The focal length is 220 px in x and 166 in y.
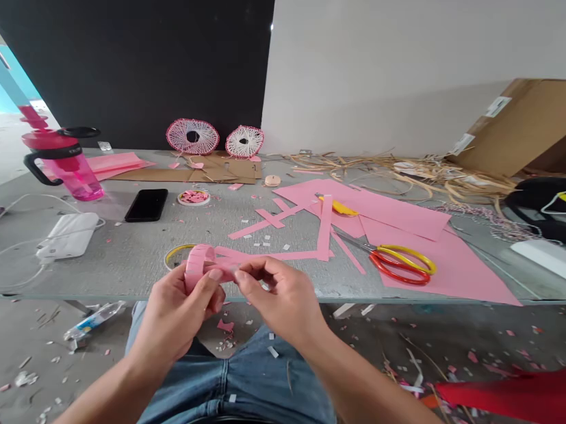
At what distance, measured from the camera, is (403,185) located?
2.683 feet

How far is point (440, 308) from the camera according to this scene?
138.2 cm

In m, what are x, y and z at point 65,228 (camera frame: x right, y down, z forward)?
(-0.440, 0.044, 0.372)

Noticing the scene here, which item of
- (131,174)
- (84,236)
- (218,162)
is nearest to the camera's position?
(84,236)

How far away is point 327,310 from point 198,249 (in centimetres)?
120.0

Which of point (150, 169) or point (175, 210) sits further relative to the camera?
point (150, 169)

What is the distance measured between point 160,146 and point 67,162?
88.7 centimetres

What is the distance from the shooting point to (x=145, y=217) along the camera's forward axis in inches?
18.64

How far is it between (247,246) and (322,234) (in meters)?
0.178

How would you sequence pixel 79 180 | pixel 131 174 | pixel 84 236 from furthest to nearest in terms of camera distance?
pixel 131 174, pixel 79 180, pixel 84 236

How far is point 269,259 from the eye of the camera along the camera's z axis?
0.772ft

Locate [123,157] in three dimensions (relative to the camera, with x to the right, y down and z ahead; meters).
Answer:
(-0.609, -0.278, 0.755)

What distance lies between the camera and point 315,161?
94.3 cm

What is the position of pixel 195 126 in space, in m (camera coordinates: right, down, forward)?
(-0.340, -0.444, 0.820)

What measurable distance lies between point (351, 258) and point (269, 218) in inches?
8.38

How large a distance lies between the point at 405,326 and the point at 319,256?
1177 millimetres

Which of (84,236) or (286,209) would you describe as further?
(286,209)

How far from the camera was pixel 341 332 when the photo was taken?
1.084m

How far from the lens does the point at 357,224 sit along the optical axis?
0.568m

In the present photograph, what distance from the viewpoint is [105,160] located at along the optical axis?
72.3cm

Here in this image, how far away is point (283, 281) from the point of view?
218mm

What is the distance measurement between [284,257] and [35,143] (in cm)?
59.5

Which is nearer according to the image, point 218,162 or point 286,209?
point 286,209
